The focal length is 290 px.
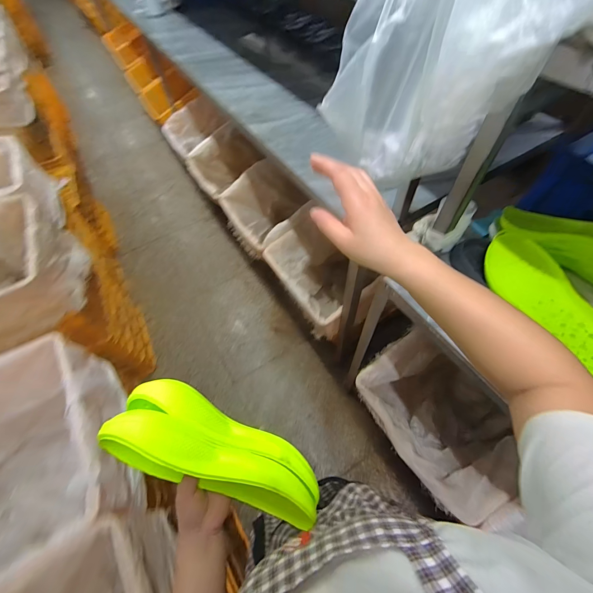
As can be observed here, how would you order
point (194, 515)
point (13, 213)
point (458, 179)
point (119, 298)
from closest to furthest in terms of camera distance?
point (194, 515) < point (458, 179) < point (13, 213) < point (119, 298)

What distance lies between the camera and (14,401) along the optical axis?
0.772m

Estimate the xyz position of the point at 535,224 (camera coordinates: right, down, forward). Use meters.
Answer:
(0.485, -0.145, 0.582)

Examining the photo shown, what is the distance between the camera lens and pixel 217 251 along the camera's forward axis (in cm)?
198.8

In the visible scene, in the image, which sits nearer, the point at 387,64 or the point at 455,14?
the point at 455,14

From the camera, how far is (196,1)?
69.92 inches

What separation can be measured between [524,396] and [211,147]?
193.3 cm

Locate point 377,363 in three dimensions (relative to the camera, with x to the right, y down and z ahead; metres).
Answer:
(0.269, 0.220, 0.950)

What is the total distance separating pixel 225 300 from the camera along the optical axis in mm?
1741

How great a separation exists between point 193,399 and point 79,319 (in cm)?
101.9

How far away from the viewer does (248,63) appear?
1.280m

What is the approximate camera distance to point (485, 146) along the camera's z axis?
417 mm

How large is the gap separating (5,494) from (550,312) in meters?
1.524

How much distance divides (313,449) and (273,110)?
1.387m

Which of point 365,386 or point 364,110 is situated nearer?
point 364,110

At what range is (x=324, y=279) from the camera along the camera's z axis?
4.777 feet

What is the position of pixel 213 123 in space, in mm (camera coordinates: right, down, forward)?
(-602, -1255, 2081)

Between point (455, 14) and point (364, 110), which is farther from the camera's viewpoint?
point (364, 110)

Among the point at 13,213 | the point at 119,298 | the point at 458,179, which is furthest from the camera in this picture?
the point at 119,298

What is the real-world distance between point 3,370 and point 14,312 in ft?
0.830

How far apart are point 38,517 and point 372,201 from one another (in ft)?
3.722

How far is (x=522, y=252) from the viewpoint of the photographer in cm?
54.4

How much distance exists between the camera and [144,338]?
1.570m
